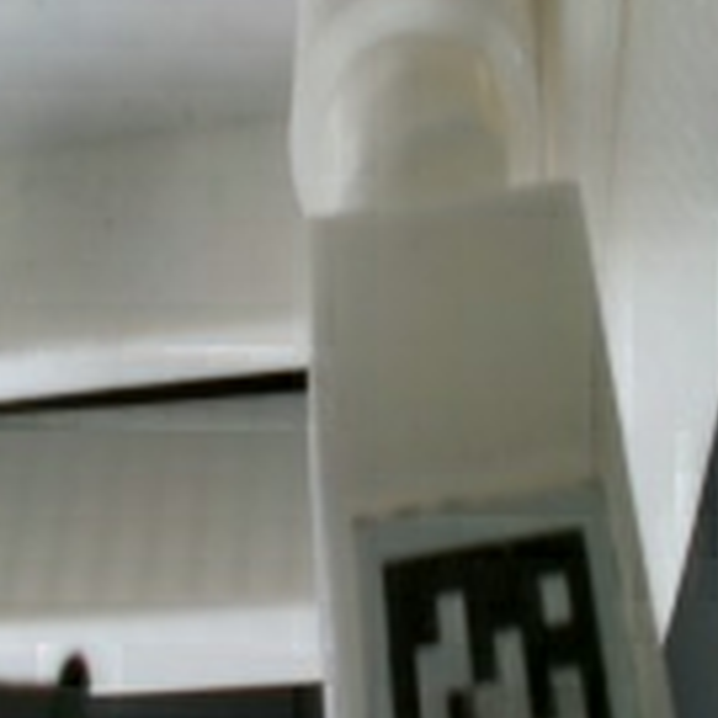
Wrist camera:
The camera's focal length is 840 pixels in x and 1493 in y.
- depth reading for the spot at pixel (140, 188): 5.7 inches
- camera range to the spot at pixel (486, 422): 3.3 inches
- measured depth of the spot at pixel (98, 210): 5.7 inches
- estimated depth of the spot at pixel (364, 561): 3.1 inches
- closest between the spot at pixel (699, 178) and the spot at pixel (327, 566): the spot at pixel (327, 566)
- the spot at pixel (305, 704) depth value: 10.4 inches
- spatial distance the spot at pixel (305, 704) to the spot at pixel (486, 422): 7.6 inches
